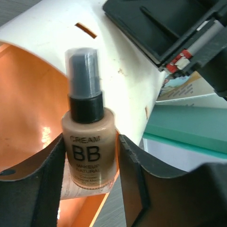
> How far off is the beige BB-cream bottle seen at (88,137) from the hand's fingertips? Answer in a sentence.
The beige BB-cream bottle seen at (88,137) lies roughly 0.030 m from the fingertips.
